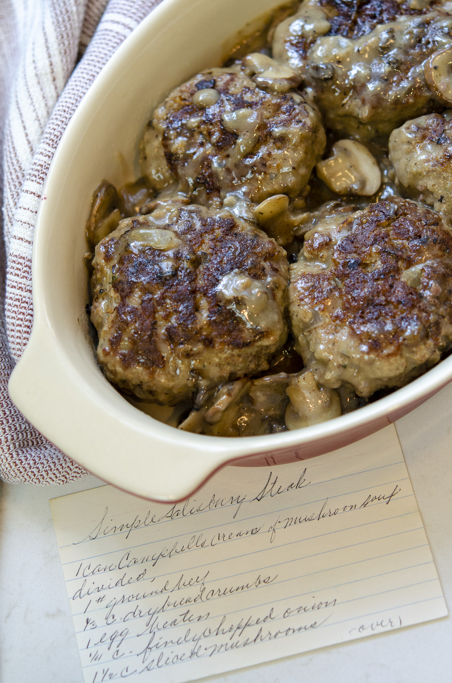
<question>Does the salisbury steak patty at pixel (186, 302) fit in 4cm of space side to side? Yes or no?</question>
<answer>no</answer>
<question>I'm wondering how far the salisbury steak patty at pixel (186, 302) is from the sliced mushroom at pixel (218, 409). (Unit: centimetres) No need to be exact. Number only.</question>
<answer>4</answer>
